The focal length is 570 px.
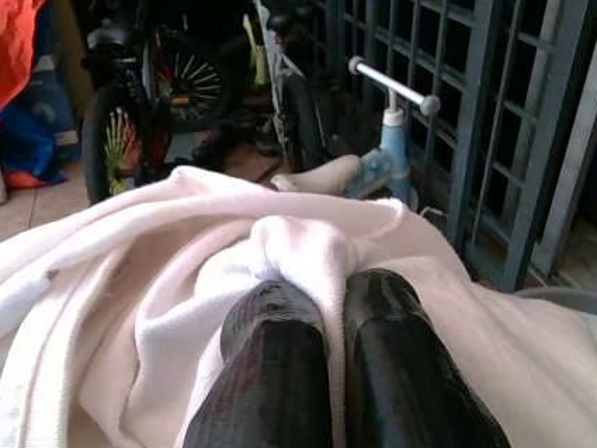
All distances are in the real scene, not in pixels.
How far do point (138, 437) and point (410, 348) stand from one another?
0.063 meters

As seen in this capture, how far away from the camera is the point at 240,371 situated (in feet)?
0.218

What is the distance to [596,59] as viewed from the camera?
1051 mm

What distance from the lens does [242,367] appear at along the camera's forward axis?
67 mm

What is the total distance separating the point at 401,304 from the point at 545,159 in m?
1.100

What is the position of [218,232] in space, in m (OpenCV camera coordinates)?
(-0.018, 0.002, 0.126)

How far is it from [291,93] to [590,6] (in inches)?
28.10

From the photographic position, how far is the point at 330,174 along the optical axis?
1.239 meters

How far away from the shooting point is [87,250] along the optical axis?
0.412ft

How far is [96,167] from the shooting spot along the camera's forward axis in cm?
121.2

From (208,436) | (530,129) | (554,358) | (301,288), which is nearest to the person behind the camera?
(208,436)

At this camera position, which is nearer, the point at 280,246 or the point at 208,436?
the point at 208,436

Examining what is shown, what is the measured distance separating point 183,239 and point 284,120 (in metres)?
1.394

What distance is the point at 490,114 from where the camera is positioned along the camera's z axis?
46.75 inches

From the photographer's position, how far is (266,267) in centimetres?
9.4

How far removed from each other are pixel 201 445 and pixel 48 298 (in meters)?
0.078

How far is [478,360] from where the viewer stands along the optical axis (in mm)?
104

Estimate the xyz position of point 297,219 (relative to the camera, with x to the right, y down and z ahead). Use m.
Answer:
(0.000, -0.001, 0.104)

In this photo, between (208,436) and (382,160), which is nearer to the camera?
(208,436)

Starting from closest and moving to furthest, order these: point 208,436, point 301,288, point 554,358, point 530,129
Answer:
point 208,436, point 301,288, point 554,358, point 530,129

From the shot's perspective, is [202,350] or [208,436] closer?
[208,436]

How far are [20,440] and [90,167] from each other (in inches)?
46.66

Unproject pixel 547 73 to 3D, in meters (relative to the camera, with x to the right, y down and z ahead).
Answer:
(0.454, -0.273, 1.070)
